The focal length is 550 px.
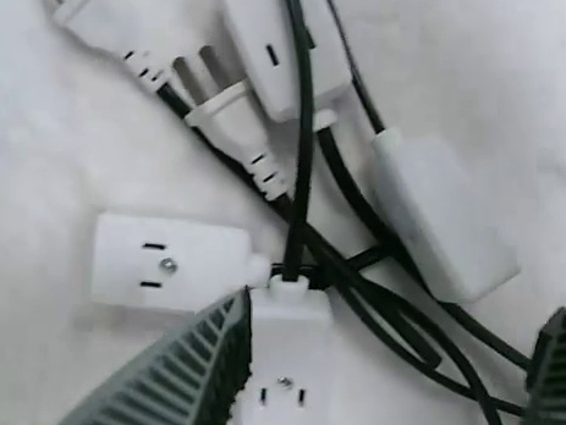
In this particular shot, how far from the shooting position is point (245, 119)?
0.17 m

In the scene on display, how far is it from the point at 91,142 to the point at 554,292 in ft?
0.50

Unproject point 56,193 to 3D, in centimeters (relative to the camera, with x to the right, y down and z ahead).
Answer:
(-7.2, -0.6, 17.6)

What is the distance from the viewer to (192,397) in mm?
96

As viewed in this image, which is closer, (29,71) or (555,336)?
(555,336)

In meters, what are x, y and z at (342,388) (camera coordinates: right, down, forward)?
(0.020, 0.058, 0.187)

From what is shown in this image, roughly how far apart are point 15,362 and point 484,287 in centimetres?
15.1

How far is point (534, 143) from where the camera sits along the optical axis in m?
0.17

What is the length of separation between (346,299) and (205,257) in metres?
0.05

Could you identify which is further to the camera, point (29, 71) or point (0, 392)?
point (0, 392)

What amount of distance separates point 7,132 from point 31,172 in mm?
14

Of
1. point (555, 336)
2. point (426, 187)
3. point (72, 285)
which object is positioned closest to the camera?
point (555, 336)

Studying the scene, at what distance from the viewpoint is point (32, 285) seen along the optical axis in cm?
18.2

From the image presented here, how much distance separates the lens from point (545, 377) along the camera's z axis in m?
0.10

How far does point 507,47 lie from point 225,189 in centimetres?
9.4

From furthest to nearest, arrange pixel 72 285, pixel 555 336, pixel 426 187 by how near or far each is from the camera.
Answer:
1. pixel 72 285
2. pixel 426 187
3. pixel 555 336

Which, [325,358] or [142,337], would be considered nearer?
[325,358]

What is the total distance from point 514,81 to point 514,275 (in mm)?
57

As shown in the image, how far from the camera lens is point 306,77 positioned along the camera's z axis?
14.9 centimetres

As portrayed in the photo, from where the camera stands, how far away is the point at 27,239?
0.18 m

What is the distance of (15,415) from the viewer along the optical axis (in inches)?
7.48

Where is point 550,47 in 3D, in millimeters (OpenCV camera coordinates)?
(78, -48, 163)

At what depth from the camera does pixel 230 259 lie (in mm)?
164
